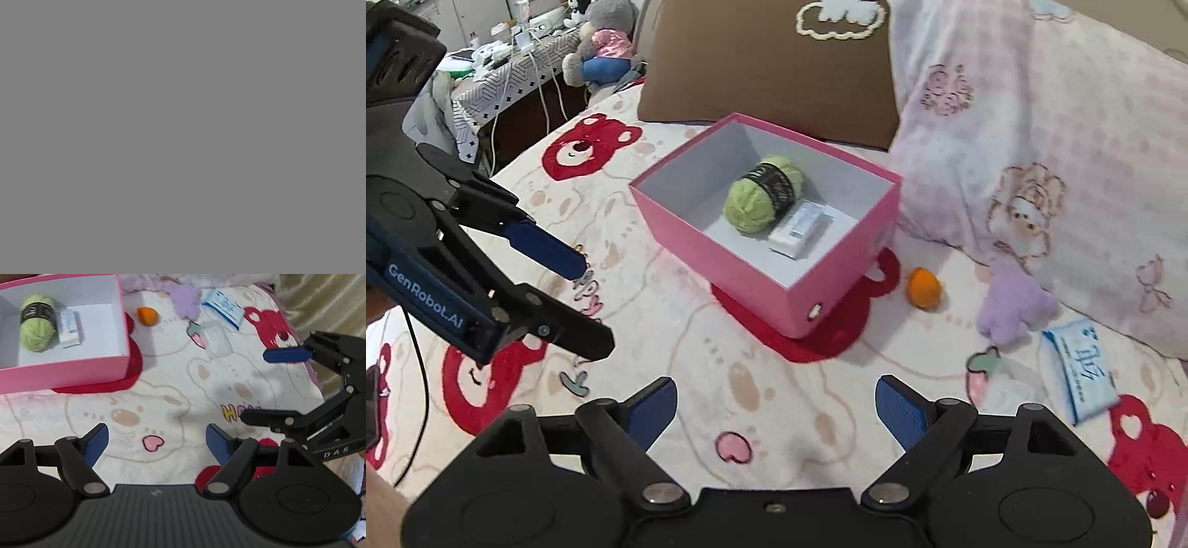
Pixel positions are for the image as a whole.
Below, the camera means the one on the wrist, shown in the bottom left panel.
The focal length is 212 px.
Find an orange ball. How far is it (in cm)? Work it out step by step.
Pixel: (147, 316)
Endpoints: (137, 316), (159, 316)
Apparent span = 159 - 137 = 22 px
Actual span ≈ 5.0 cm
Distance = focal length · actual span / apparent span = 212 · 5.0 / 22 = 48.2 cm
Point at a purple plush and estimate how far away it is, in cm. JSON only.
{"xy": [185, 300], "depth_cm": 49.4}
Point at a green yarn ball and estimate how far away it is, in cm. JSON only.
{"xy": [37, 325], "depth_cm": 34.7}
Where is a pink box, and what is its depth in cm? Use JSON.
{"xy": [54, 373], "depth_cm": 31.7}
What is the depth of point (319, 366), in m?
0.743
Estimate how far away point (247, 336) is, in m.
0.539
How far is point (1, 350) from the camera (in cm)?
37.5
